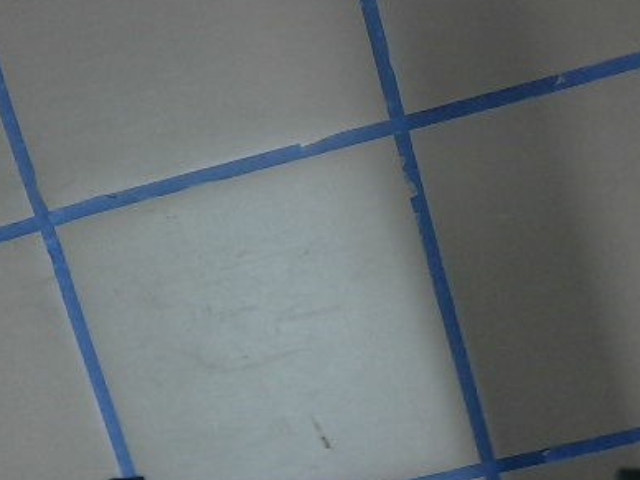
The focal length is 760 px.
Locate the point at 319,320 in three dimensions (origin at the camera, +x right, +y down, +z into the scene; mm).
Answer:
(-1, 53, 507)

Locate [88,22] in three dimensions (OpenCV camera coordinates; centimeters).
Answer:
(-14.6, -13.7, 47.7)

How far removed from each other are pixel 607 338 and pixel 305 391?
0.200 m

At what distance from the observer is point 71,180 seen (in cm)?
49.7

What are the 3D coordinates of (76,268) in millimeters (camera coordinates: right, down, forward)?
(-161, 19, 508)

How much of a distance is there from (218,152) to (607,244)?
25.5 cm

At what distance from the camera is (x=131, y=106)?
486 millimetres

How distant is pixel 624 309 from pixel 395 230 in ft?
0.513

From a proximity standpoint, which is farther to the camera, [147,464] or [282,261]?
[147,464]

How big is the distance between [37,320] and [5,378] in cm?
4.8

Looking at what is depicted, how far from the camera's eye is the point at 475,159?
18.97 inches

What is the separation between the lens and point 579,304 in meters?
0.496

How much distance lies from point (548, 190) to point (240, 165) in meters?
0.196

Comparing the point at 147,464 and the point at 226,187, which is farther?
the point at 147,464

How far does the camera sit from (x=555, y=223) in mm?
487

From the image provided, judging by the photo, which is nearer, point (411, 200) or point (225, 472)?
point (411, 200)

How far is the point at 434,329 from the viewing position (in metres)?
0.504

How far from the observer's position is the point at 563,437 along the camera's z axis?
1.687 feet

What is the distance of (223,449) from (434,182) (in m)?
0.231

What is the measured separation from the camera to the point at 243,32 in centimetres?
47.4

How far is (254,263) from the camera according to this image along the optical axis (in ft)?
1.645
